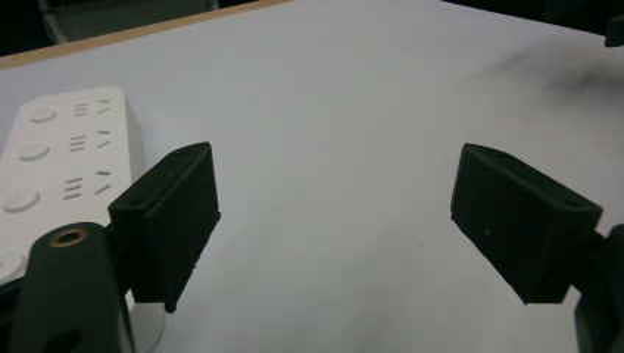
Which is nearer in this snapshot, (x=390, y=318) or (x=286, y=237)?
(x=390, y=318)

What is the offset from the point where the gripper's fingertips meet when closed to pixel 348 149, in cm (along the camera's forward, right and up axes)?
(14.0, 1.8, 2.4)

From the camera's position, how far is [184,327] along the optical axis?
0.491ft

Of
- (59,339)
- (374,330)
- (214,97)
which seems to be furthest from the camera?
(214,97)

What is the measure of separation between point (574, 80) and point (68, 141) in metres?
0.476

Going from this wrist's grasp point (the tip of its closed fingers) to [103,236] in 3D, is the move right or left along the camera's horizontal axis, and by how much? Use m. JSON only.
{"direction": "left", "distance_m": 0.054}

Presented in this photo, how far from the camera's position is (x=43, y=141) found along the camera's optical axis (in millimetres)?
195

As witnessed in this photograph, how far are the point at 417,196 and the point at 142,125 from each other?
0.748 feet

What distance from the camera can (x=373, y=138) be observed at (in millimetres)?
263

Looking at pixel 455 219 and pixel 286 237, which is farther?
pixel 286 237

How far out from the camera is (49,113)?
0.698 ft

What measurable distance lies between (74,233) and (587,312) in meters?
0.110

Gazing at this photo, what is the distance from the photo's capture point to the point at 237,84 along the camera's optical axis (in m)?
0.326

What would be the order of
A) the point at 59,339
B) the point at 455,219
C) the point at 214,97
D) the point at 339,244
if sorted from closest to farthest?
the point at 59,339, the point at 455,219, the point at 339,244, the point at 214,97

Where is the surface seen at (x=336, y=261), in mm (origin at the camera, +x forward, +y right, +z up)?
(177, 13, -47)

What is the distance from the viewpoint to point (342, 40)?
0.426 meters

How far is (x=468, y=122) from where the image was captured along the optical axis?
0.930ft

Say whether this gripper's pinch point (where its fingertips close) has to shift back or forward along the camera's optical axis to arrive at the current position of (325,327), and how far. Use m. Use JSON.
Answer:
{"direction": "forward", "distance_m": 0.039}

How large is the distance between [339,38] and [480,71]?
181mm

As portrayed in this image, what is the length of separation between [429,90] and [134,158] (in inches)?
10.83

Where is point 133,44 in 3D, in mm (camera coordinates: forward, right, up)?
(391, -221, 163)

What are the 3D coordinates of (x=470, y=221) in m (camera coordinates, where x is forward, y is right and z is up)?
(0.096, 0.047, -0.013)

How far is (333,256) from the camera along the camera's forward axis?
18.0 cm

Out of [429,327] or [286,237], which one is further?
[286,237]

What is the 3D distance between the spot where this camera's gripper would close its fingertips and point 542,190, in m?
0.058

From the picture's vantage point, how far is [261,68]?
35.7 centimetres

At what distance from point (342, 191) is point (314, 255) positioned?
0.054 m
